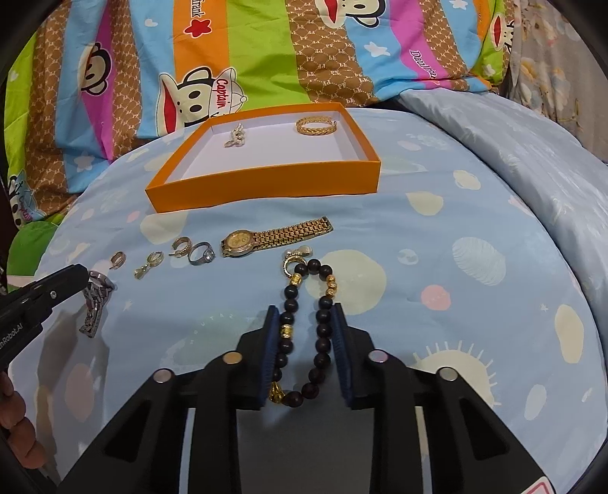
distance camera the drop earring at x=149, y=266
Answer in inches. Digits only. 6.2
Tell me whether the sparkly brooch at x=236, y=136 is closer to the camera than the orange tray at x=266, y=182. Yes or no? No.
How far back from the lens is pixel x=438, y=213, in inches? Digits only. 6.8
Calculate the distance from the drop earring at x=149, y=266 to the light blue planet-print blanket at x=456, y=266. Answer in inches. Digits only. 9.0
